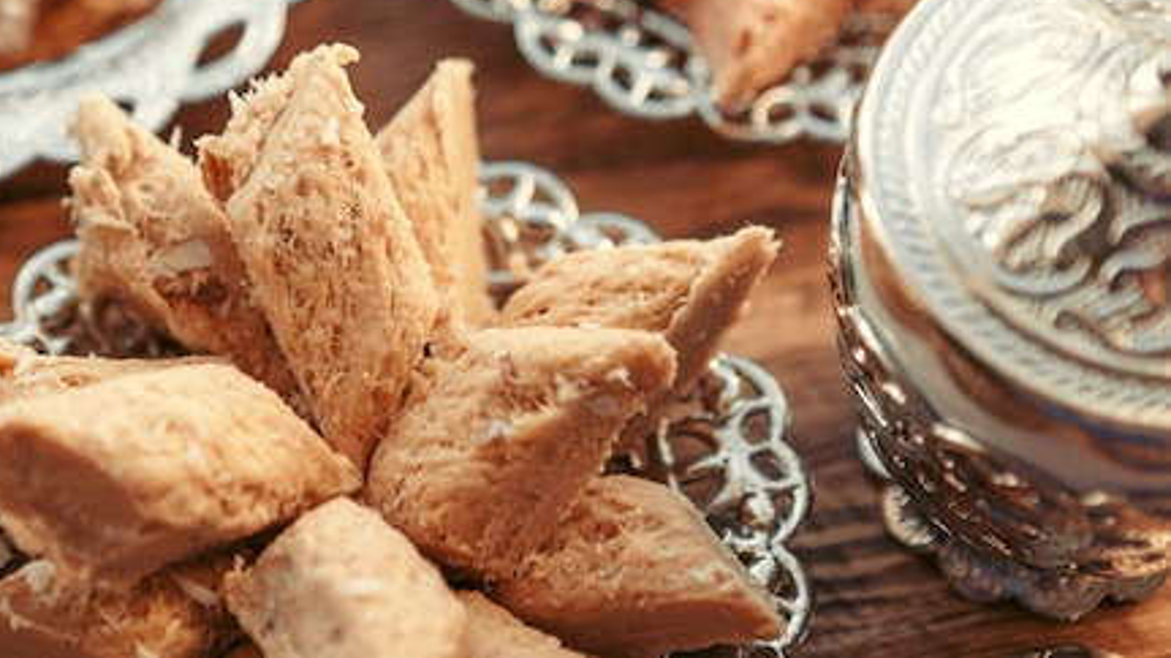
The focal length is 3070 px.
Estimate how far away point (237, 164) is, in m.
0.435
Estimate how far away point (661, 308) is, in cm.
42.8
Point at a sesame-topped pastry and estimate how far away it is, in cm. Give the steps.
Pixel: (335, 254)
Edge pixels: (297, 58), (362, 466)
Span in the image = √((362 − 297)² + (466 − 58)²) = 413 px
Real span ≈ 5.7 cm
Distance from the camera = focal length × real span / span in the image = 3070 × 5.7 / 413 = 42.4 cm
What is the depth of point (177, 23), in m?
0.508
